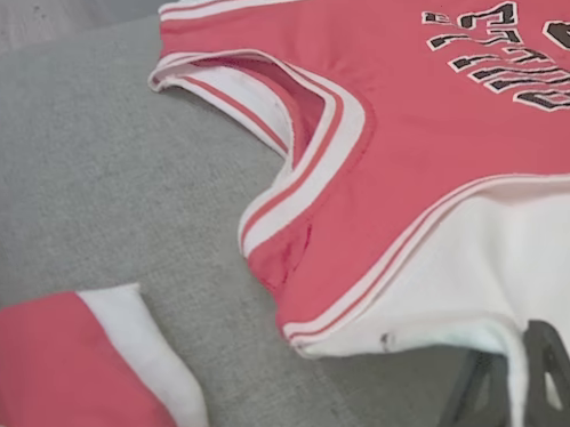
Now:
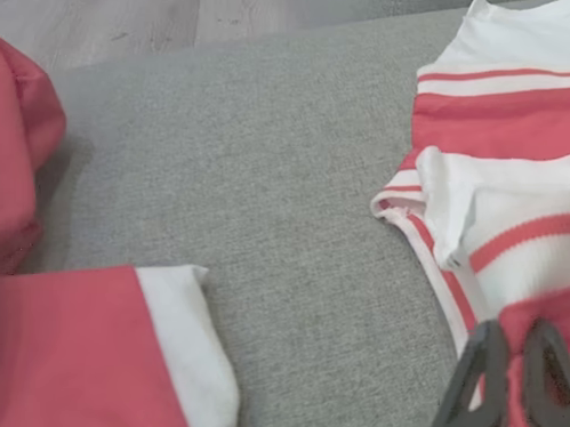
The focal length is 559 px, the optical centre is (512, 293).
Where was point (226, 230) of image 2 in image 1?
[136, 244]
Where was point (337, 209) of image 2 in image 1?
[230, 212]
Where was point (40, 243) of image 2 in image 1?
out of view
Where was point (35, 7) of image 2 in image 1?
out of view
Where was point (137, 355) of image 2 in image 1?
[114, 359]
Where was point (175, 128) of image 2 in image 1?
[41, 154]
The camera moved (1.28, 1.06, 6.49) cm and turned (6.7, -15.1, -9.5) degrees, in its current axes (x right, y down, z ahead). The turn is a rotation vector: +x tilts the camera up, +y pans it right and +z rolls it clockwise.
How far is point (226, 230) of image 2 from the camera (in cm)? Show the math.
Same point in image 1: (136, 244)
Lens distortion: too large to triangulate
Estimated depth ≈ 19.1 cm
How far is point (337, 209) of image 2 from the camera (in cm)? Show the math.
Same point in image 1: (230, 212)
Lens distortion: small
Corrected for the turn = (230, 212) rotated by (-6.7, 15.1, 9.5) degrees = (408, 253)
Disparity in x = 408 - 337 = 71 px
Pixels from centre = 408 - 512 = -104 px
Depth = (focal length × move right - pixels from centre × move ahead) / disparity = (559 × 1.28 - (-104) × 6.49) / 71 = (715.52 - (-674.96)) / 71 = 1390.48 / 71 = 19.6 cm
